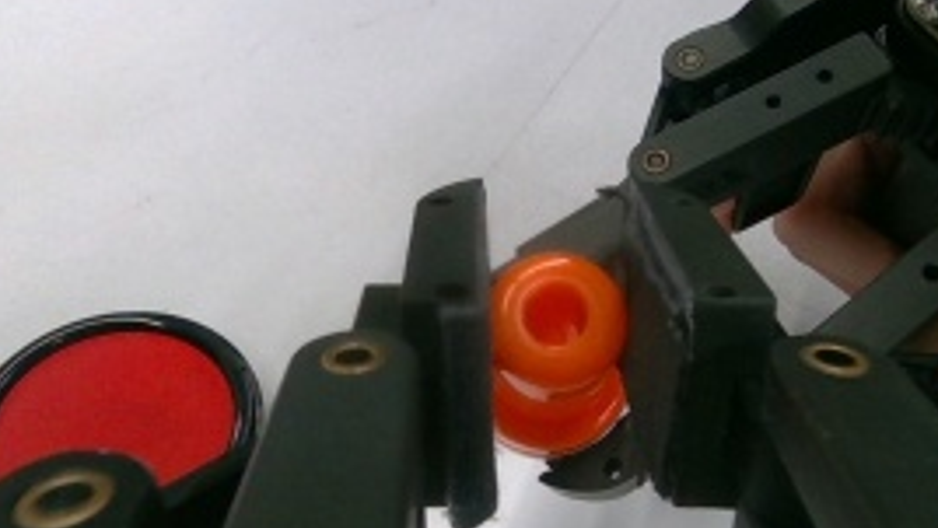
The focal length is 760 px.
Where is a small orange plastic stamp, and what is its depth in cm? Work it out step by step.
Position in the image: (554, 295)
Edges: (558, 253), (558, 456)
Span in the image = 456 - 253 = 203 px
Physical span ≈ 2.8 cm
Depth = focal length × physical span / span in the image = 760 × 2.8 / 203 = 10.5 cm
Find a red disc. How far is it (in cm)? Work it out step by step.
Position in the image: (127, 393)
Edges: (3, 402), (234, 412)
Span in the image = √((234 - 3)² + (412 - 402)²) = 231 px
Physical span ≈ 5.3 cm
Depth = focal length × physical span / span in the image = 760 × 5.3 / 231 = 17.4 cm
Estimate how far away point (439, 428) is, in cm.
8.4
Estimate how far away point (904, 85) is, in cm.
13.7
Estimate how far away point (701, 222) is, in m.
0.096
